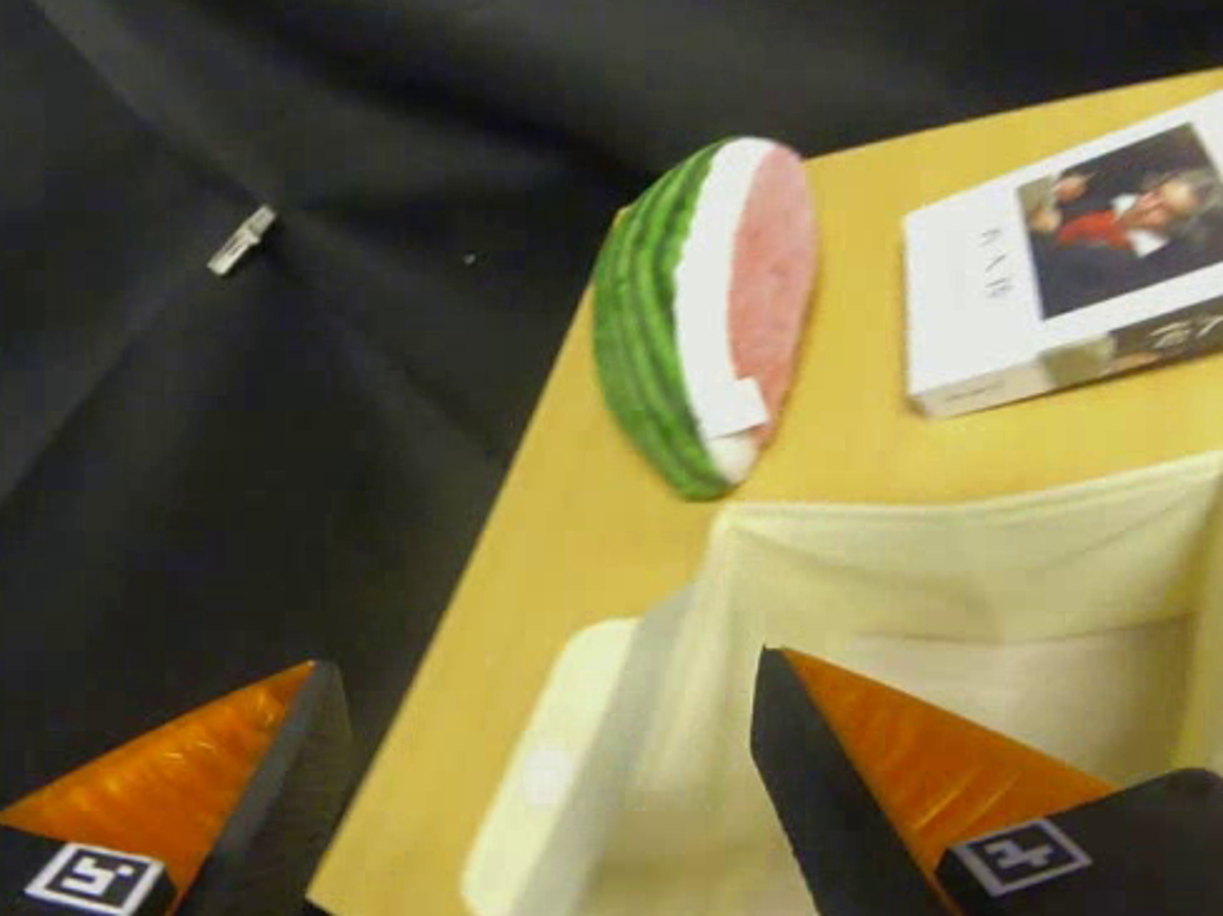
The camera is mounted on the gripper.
Moving the watermelon toy @ 709,251 horizontally to reach the white book @ 1141,251: right or left?
Options: left | right
right

Fingers open to 60 mm. Is the watermelon toy @ 709,251 too wide for them?
Options: Yes | No
Yes

